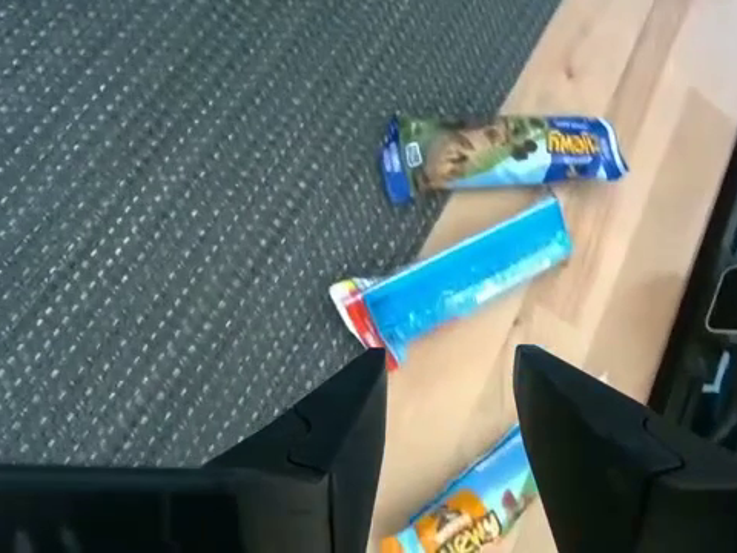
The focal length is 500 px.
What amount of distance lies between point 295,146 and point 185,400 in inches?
4.75

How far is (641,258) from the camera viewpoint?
290 millimetres

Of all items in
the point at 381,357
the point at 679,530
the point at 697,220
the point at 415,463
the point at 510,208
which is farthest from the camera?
the point at 697,220

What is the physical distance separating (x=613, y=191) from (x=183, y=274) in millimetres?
242

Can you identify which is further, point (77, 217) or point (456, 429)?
point (456, 429)

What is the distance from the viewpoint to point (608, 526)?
0.060m

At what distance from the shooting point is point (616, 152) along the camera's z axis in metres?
0.266

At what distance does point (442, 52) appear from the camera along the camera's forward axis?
268 mm

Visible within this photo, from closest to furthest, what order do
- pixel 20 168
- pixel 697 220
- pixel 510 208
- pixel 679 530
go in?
pixel 679 530
pixel 20 168
pixel 510 208
pixel 697 220

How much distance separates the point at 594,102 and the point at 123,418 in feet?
0.986

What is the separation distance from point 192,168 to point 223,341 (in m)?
0.075

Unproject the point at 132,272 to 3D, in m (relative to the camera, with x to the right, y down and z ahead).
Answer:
(-0.094, -0.001, 0.202)

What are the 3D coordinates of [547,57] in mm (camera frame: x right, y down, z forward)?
(106, -130, 290)

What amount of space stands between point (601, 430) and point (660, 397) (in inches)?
10.17

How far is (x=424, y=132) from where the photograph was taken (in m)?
0.239

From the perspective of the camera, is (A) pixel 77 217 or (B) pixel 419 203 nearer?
(A) pixel 77 217

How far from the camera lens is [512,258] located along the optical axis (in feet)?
0.777

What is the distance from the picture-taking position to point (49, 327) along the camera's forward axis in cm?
19.0

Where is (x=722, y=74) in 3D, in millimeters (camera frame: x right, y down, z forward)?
(246, -140, 333)

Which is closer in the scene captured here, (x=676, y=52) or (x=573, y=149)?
(x=573, y=149)

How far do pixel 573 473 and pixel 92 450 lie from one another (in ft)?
0.592

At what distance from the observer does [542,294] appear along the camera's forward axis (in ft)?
0.864

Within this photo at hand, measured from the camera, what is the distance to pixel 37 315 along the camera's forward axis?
189mm
